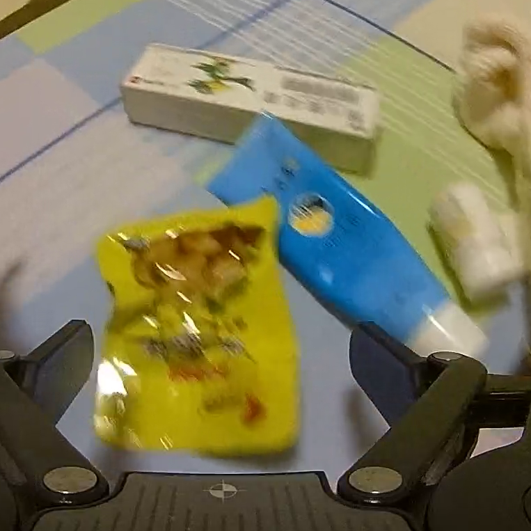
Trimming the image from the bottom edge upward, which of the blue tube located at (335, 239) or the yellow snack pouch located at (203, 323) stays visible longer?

the blue tube

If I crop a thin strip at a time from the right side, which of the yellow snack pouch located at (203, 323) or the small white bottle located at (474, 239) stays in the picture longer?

the yellow snack pouch

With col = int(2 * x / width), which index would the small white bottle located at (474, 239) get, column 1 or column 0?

column 1

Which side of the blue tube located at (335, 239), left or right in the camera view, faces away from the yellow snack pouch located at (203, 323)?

right

